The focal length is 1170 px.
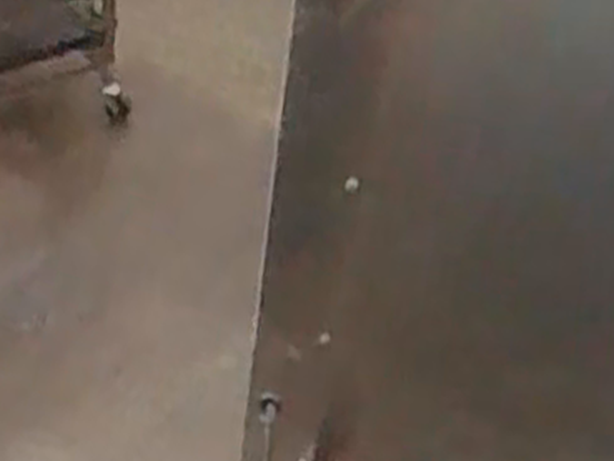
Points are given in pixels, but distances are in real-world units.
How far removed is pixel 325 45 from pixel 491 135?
0.570 ft

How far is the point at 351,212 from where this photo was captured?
1.229m

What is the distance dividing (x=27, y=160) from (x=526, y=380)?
1.594 m

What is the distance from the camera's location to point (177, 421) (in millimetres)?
2172

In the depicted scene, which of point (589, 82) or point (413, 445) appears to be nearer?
point (589, 82)

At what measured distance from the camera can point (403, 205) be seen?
1201 mm

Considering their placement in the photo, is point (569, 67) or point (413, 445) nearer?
point (569, 67)

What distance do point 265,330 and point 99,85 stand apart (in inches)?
61.02

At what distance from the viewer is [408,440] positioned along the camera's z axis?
4.395 ft

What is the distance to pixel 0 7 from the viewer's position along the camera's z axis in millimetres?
2592

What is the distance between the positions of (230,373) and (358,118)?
1153 millimetres

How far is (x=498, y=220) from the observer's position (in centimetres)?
117.0

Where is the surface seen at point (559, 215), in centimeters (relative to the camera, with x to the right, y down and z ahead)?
(23.4, -1.2, 114.0)

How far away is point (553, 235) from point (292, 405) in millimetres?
374

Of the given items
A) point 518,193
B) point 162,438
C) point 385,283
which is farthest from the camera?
point 162,438

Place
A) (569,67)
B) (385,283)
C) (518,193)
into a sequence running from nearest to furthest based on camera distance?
(569,67) → (518,193) → (385,283)

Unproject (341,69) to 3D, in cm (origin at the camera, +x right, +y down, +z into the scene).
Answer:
(3.1, -14.8, 111.7)

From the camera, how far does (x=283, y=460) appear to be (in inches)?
54.65

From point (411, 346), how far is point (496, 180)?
233mm

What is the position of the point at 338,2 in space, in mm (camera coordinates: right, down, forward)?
(25, -197, 1054)

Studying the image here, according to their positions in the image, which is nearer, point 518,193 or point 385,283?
point 518,193

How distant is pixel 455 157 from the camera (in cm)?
114.6

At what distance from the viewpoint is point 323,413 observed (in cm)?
134.9
